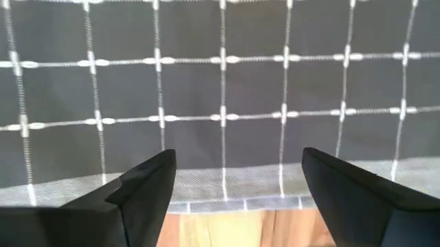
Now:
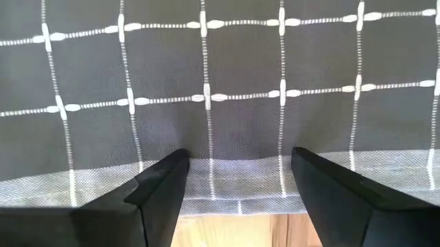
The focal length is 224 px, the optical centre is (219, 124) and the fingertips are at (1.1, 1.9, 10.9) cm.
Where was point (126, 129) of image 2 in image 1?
[156, 141]
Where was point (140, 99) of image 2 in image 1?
[169, 117]
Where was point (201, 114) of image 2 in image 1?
[217, 131]
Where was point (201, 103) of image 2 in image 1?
[218, 121]
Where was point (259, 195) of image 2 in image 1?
[262, 195]
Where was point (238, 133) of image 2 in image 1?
[247, 146]
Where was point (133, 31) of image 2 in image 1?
[169, 64]
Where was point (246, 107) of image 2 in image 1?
[254, 125]
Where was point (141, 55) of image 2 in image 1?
[173, 83]
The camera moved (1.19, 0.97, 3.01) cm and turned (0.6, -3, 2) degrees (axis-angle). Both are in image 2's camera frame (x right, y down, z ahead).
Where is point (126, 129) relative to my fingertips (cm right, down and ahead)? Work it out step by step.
Match in image 1: (156, 141)
Lens distortion: small
With the camera's turn undone = (156, 141) rotated by (-0.6, 3, -2) degrees = (169, 145)
Disparity in x = 169 - 126 = 43 px
Pixels from centre = 169 - 219 = -50 px
Depth = (focal length * move right - pixels from centre * move ahead) / disparity = (224 * 1.19 - (-50) * 3.01) / 43 = (266.56 - (-150.5)) / 43 = 417.06 / 43 = 9.7 cm
Right of the camera = (x - centre x) * depth / focal length = (126 - 219) * 9.7 / 224 = -4.0 cm
Down from the camera = (y - centre y) * depth / focal length = (129 - 124) * 9.7 / 224 = 0.2 cm
Offset = (right, down, depth) - fingertips = (-4.0, 0.2, 9.7) - (1.1, 1.9, 10.9) = (-5.1, -1.7, -1.2) cm
Would closing now pinch that exact spot? no
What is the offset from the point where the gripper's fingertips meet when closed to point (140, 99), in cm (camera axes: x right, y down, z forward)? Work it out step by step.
Match in image 1: (169, 117)
Lens distortion: small
With the camera's turn undone = (169, 117) rotated by (-0.6, 3, -2) degrees = (181, 121)
Disparity in x = 181 - 140 = 41 px
Pixels from centre = 181 - 219 = -38 px
Depth = (focal length * move right - pixels from centre * move ahead) / disparity = (224 * 1.19 - (-38) * 3.01) / 41 = (266.56 - (-114.38)) / 41 = 380.94 / 41 = 9.3 cm
Right of the camera = (x - centre x) * depth / focal length = (140 - 219) * 9.3 / 224 = -3.3 cm
Down from the camera = (y - centre y) * depth / focal length = (99 - 124) * 9.3 / 224 = -1.0 cm
Offset = (right, down, depth) - fingertips = (-3.3, -1.0, 9.3) - (1.1, 1.9, 10.9) = (-4.4, -2.9, -1.6) cm
Would closing now pinch that exact spot? no
